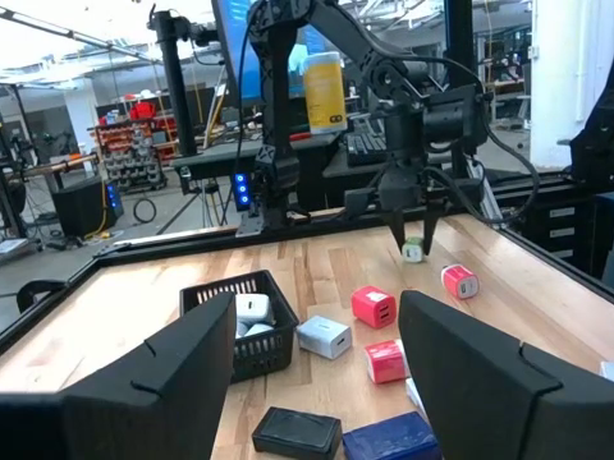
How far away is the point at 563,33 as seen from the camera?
3110 mm

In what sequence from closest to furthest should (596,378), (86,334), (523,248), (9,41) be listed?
(596,378)
(86,334)
(523,248)
(9,41)

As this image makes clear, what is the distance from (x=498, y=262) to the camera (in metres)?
0.569

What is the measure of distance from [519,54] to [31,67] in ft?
16.363

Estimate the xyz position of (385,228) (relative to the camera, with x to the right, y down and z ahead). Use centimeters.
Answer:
(14.1, -0.3, 76.0)

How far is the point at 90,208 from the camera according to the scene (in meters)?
3.559

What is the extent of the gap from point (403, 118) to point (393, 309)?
0.801 feet

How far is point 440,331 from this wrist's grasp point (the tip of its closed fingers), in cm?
3.4

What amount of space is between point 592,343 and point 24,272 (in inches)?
139.87

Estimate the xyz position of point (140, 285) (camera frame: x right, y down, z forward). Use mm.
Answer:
(-278, 92, 671)

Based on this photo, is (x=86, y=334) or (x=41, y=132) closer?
(x=86, y=334)

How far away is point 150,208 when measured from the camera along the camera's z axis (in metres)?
4.048

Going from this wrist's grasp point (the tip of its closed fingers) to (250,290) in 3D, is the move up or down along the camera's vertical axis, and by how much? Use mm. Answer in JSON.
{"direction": "down", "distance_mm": 58}

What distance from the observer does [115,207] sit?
3.797m

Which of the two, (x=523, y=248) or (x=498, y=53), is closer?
(x=523, y=248)

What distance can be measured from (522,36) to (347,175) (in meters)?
4.190

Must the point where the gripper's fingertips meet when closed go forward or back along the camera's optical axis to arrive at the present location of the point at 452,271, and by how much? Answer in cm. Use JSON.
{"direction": "forward", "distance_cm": 39.2}

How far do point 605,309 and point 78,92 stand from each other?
5.040 m

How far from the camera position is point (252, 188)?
2.620ft

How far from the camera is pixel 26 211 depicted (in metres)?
4.061

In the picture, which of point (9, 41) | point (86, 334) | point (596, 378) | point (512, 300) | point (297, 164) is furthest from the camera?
point (9, 41)

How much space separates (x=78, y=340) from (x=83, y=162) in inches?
164.06

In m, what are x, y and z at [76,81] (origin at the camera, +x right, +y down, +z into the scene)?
(-2.488, -1.606, 4.301)

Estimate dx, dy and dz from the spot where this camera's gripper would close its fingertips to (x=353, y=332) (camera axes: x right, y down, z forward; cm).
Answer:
(4.7, 9.3, 34.8)

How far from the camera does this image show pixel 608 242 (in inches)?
31.85

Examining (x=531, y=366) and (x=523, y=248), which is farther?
(x=523, y=248)

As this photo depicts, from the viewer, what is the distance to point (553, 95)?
3.252 metres
